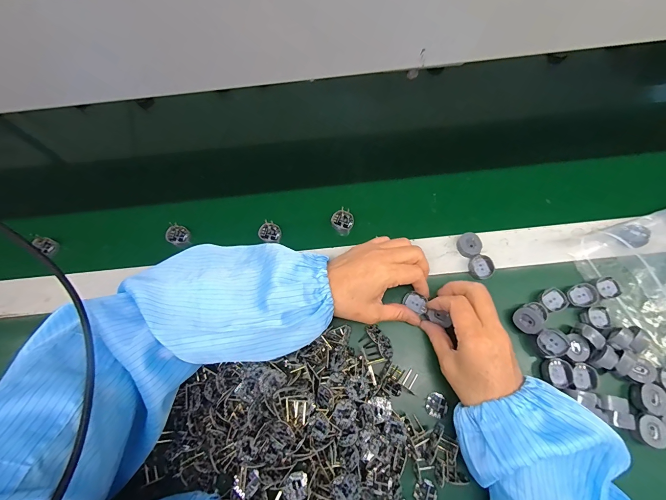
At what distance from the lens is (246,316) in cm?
29.9

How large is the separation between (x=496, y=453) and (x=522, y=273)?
211 mm

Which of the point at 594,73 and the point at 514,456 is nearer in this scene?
the point at 514,456

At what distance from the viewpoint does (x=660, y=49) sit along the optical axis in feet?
2.431

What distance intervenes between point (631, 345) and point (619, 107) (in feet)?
2.760

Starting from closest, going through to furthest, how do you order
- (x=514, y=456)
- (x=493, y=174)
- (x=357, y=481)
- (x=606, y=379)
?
(x=514, y=456), (x=357, y=481), (x=606, y=379), (x=493, y=174)

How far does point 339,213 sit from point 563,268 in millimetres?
280

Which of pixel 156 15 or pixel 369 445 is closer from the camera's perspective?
pixel 156 15

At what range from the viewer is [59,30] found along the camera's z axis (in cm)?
15.6

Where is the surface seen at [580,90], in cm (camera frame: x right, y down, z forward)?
(62.4, -40.1, 79.7)

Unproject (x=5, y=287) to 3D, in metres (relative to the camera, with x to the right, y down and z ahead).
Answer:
(-0.424, 0.048, 0.410)

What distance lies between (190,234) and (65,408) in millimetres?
238

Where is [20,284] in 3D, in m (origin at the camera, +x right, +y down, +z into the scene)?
(-0.406, 0.045, 0.411)

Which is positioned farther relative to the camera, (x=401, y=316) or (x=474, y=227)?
(x=474, y=227)

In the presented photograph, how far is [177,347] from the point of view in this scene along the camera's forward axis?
0.290 m

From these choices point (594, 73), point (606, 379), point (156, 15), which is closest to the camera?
point (156, 15)

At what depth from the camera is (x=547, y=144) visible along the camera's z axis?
90.9 cm

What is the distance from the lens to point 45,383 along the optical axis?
9.42 inches

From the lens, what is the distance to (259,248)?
0.370 m

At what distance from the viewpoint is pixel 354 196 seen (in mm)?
448

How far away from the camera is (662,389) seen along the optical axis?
1.035 ft

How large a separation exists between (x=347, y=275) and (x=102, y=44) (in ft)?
0.837

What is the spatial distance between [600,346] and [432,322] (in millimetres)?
171
